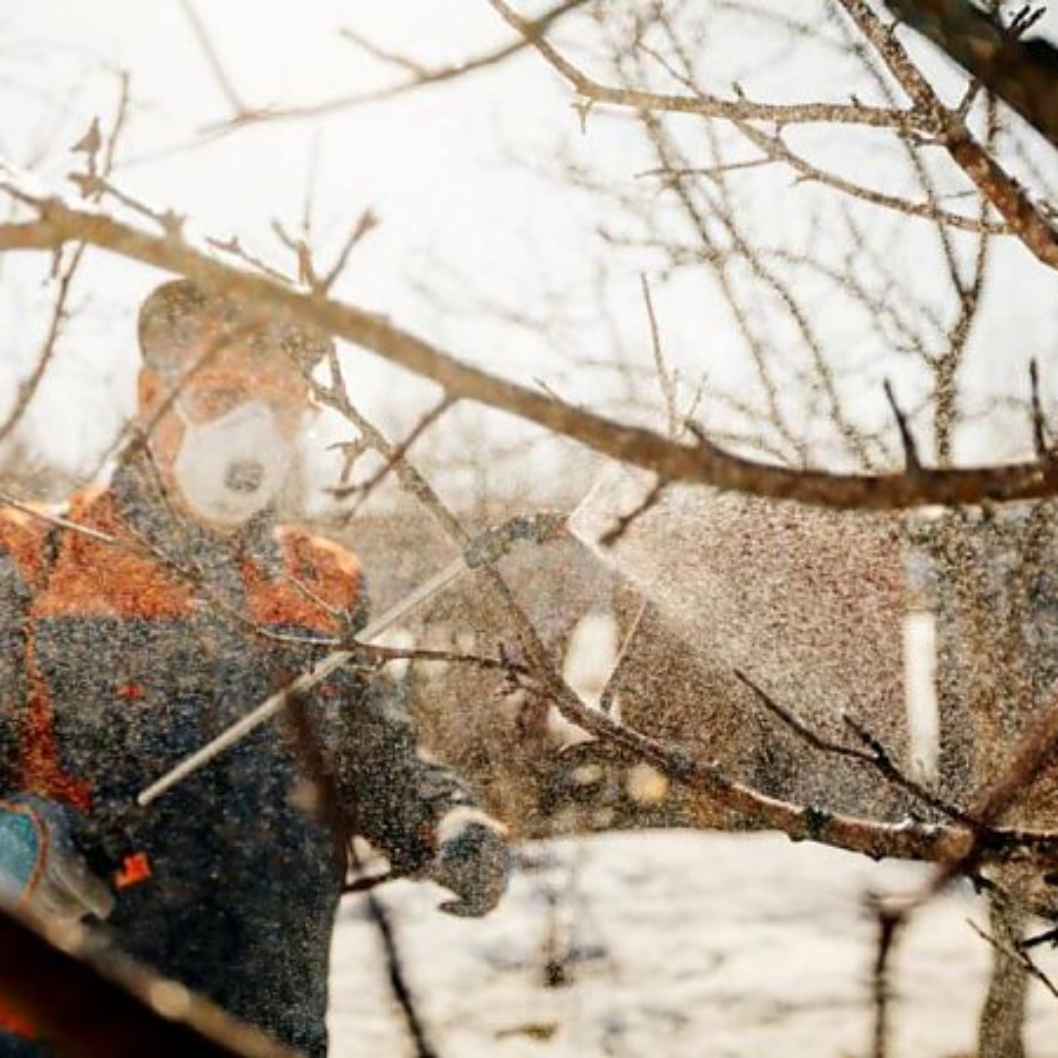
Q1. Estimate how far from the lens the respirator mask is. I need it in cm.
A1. 170 cm

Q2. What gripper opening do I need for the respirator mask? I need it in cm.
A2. 12 cm

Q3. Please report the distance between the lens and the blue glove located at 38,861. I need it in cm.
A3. 149 cm

